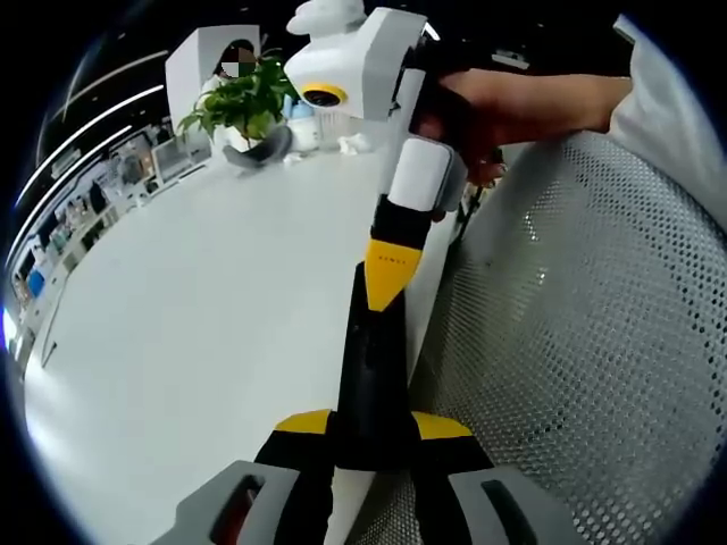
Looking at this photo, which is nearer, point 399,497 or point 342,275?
point 399,497

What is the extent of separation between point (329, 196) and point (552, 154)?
276 millimetres

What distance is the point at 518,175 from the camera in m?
0.14

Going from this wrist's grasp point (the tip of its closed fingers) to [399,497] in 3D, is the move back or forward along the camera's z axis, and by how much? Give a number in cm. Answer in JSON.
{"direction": "back", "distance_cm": 3.7}

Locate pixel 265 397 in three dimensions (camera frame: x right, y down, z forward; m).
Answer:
(-0.069, 0.066, 0.128)

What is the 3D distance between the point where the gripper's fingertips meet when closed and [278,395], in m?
0.06

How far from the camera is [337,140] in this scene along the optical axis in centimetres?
46.6

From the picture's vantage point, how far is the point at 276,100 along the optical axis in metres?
0.41

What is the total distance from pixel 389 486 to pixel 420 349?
90mm

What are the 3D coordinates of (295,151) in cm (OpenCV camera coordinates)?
(-20.2, -35.6, 50.7)

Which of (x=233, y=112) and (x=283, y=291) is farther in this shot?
(x=233, y=112)

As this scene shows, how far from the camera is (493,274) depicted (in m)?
0.16

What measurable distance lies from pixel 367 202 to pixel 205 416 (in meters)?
0.29

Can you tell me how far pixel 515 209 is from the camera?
0.15 m

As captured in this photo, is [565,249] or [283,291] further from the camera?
[283,291]

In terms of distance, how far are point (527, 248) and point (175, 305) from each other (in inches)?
12.09

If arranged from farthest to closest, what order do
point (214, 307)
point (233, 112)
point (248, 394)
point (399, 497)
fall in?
point (233, 112)
point (214, 307)
point (248, 394)
point (399, 497)

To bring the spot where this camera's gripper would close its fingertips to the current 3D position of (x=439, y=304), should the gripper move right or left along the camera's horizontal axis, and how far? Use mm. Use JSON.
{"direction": "right", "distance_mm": 53}

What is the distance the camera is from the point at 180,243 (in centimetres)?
26.2

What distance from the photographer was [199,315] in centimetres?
17.3

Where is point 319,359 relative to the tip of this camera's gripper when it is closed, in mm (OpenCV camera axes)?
(-34, -7, 24)

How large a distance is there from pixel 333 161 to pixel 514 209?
0.40m

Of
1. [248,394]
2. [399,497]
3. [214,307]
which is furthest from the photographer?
[214,307]

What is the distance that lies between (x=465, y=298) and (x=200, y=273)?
0.871ft

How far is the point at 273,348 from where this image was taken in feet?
0.50

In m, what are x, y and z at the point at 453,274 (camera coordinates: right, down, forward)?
(0.070, -0.016, 0.208)

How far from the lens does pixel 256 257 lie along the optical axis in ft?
0.74
